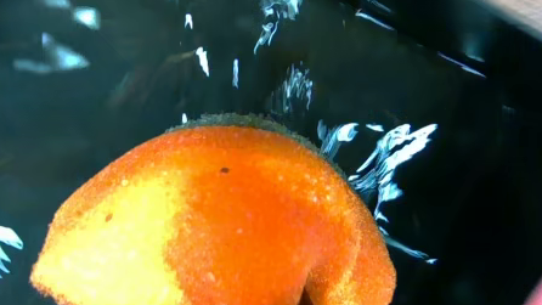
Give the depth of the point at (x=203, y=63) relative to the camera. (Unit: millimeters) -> 115 mm
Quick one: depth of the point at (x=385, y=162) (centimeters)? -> 13.4 cm
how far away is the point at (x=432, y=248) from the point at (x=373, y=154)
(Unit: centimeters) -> 4.4 cm
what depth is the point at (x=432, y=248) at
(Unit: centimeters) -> 14.6 cm
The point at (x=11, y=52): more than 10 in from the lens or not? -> Nope
